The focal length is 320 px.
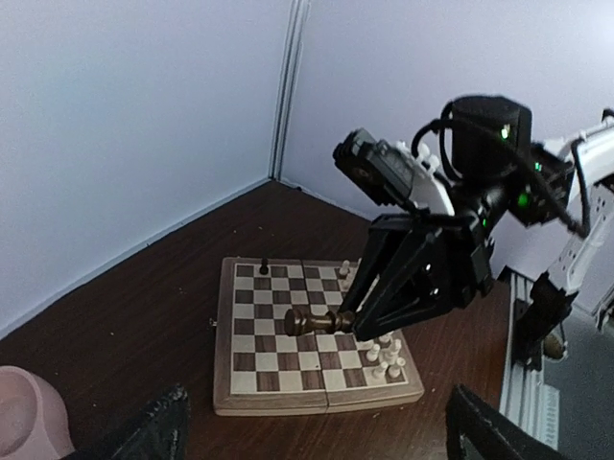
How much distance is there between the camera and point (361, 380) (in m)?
0.408

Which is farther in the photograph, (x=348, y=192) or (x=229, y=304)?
(x=348, y=192)

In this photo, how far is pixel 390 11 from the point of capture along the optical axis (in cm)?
60.9

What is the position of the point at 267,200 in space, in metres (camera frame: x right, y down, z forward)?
(-0.124, -0.099, 0.812)

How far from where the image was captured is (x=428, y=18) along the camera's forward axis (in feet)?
1.893

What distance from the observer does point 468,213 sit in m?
0.234

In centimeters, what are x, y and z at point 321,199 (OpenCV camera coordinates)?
(1.7, -11.3, 91.8)

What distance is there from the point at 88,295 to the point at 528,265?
97.5 centimetres

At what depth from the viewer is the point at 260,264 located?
1.868 feet

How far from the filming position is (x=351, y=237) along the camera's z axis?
2.419 feet

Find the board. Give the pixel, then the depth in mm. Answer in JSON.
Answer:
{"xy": [288, 398], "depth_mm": 372}

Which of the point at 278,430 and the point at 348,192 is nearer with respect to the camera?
the point at 278,430

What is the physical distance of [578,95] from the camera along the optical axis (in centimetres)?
47.9

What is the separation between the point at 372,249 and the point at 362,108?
0.624 m

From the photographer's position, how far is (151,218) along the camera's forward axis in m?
0.614

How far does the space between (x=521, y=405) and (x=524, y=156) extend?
422mm

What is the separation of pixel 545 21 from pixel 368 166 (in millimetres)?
656

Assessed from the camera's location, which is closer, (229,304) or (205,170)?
(229,304)
